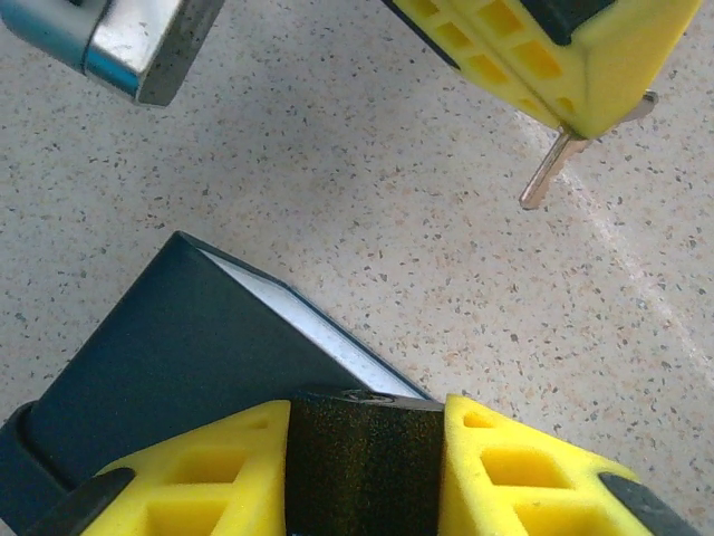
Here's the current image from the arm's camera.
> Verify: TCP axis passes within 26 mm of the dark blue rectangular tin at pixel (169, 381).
nope
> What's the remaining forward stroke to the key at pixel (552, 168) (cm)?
3.9 cm
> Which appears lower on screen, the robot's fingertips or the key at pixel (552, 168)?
the robot's fingertips
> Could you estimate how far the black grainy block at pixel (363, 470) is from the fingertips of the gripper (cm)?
2.2 cm
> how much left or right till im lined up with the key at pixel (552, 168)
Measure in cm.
4.6 cm right
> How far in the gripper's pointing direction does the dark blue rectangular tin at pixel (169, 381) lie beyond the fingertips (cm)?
0.8 cm
